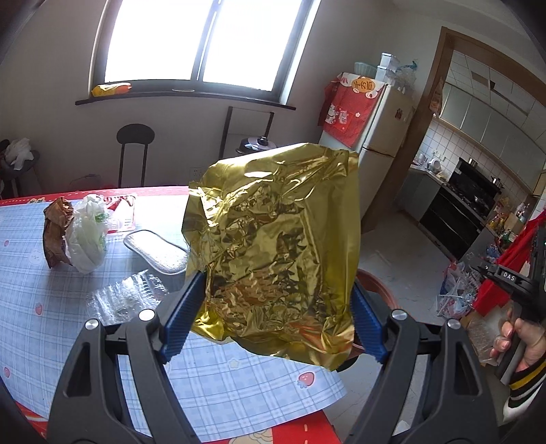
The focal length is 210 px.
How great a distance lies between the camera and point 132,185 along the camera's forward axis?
1.217 metres

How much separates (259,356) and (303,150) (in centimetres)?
32.2

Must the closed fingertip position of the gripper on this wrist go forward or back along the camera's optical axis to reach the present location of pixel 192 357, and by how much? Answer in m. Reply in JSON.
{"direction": "forward", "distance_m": 0.132}

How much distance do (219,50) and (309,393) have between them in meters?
1.696

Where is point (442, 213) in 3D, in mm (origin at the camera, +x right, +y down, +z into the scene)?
(2433, -79, 2295)

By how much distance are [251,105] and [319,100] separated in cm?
61.0

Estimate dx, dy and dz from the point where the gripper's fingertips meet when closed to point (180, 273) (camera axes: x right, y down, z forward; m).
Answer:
(-0.183, 0.073, 0.246)

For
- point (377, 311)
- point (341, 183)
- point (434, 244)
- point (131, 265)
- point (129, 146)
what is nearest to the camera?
point (377, 311)

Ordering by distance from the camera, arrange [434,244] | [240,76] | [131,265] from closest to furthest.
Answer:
[131,265] < [240,76] < [434,244]

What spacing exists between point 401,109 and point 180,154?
64.38 inches

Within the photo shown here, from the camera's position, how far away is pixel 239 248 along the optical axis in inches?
3.73

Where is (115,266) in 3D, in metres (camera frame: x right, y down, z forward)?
(-0.325, 0.099, 0.336)

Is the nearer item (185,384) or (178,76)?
(185,384)

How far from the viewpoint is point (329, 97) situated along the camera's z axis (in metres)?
1.454

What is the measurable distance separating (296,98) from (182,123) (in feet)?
2.921

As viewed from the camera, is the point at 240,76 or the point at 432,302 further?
the point at 432,302

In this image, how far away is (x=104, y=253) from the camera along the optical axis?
305 millimetres

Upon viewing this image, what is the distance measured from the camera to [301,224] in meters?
0.092

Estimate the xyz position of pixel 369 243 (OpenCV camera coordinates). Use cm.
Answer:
(97.8, 24.9, 197.0)

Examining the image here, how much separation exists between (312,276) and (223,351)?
0.290 meters

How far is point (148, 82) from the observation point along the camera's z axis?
3.116 feet

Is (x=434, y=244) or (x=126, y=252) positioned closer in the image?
(x=126, y=252)

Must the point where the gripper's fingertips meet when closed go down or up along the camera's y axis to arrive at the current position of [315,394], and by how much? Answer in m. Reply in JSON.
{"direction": "down", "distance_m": 0.230}

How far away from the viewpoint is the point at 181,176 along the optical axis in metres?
1.427

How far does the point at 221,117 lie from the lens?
1296 mm

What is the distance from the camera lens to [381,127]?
1.220 meters

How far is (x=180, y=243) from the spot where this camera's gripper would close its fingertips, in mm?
378
